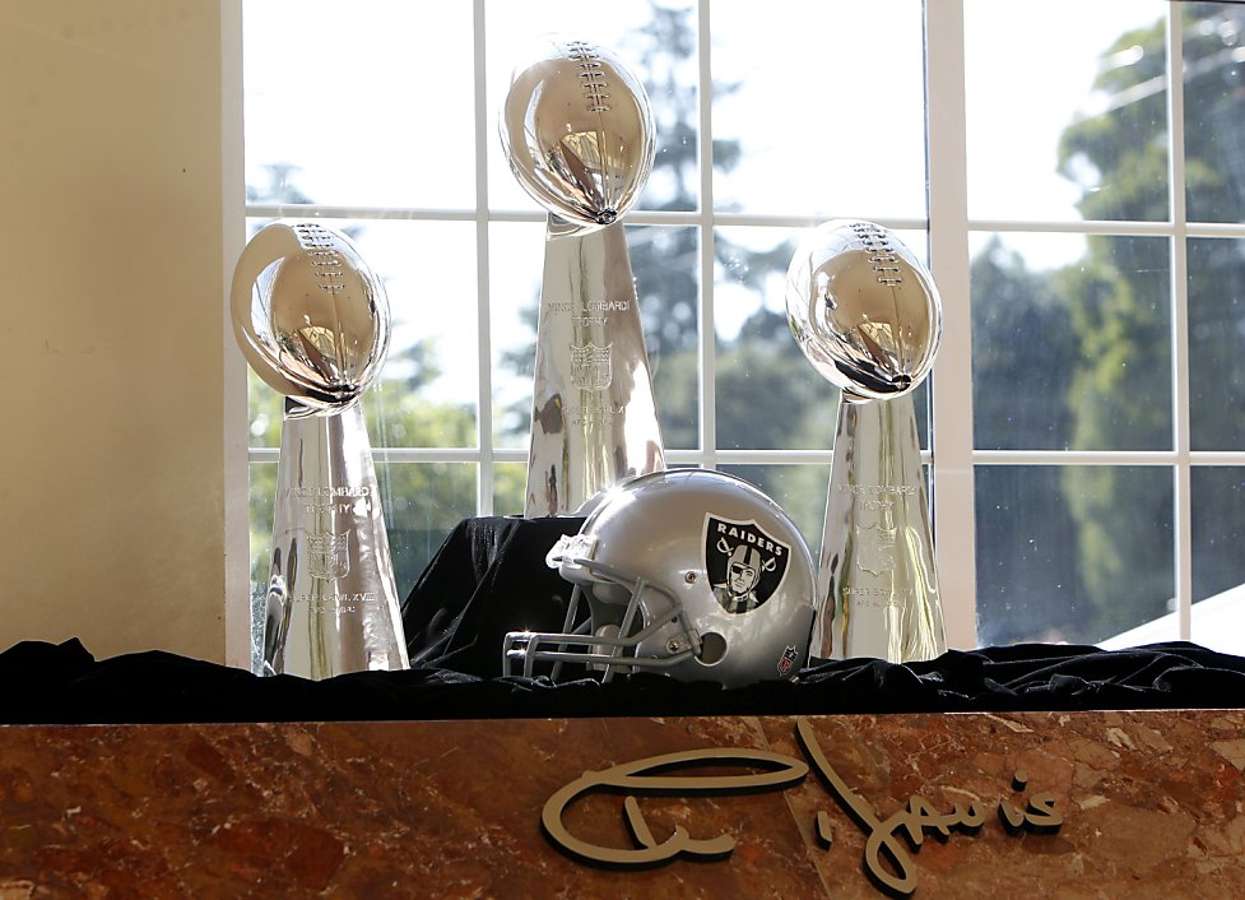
3D distance between the silver lombardi trophy @ <584, 270> and the cursive signature lettering @ <781, 775>	0.8 m
3D distance between the raiders football helmet @ <681, 584> and the trophy stem @ <588, 374>	0.5 m
3D distance between the spot at pixel <269, 91> and the spot at pixel <972, 462>	1.2 m
3D distance between the spot at pixel <124, 457> and the spot at pixel <997, 250>	1.3 m
nearer to lens (the raiders football helmet / the silver lombardi trophy @ <584, 270>)	The raiders football helmet
lens-to-cursive signature lettering @ <781, 775> distance	2.0 m
depth reading for the spot at pixel <269, 91>	3.0 m
